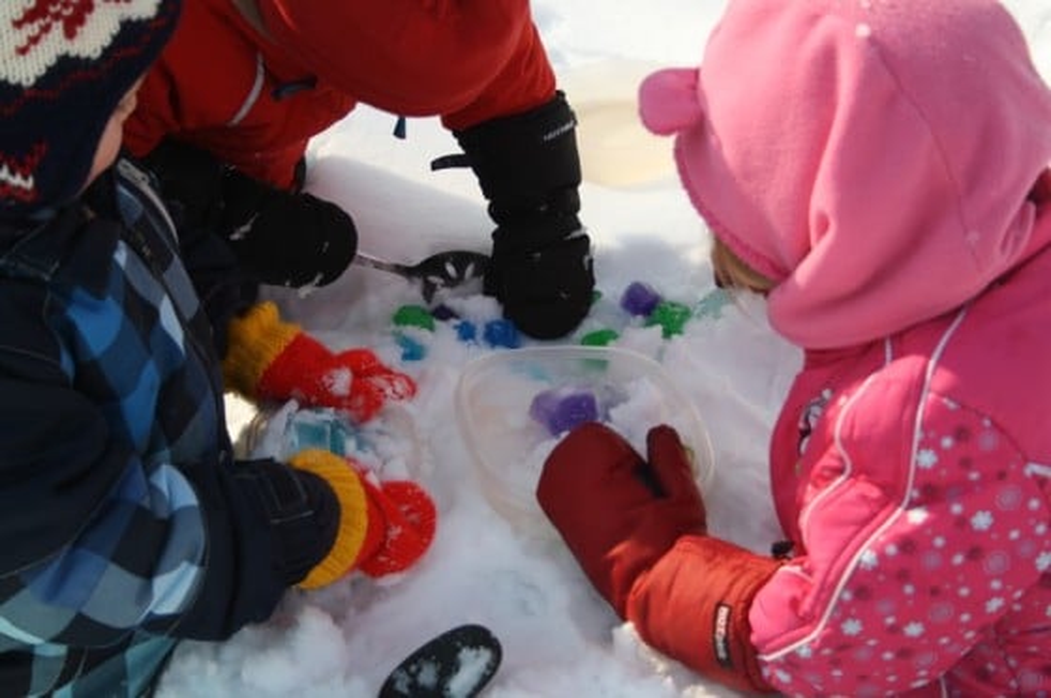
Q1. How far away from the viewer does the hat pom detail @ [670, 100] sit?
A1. 44.2 in

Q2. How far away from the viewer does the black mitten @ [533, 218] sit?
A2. 57.1 in

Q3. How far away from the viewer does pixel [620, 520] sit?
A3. 49.0 in

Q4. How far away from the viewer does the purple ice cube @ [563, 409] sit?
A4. 53.6 in

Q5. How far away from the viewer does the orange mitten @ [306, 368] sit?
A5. 52.8 in

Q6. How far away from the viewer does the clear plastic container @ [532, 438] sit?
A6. 53.9 in

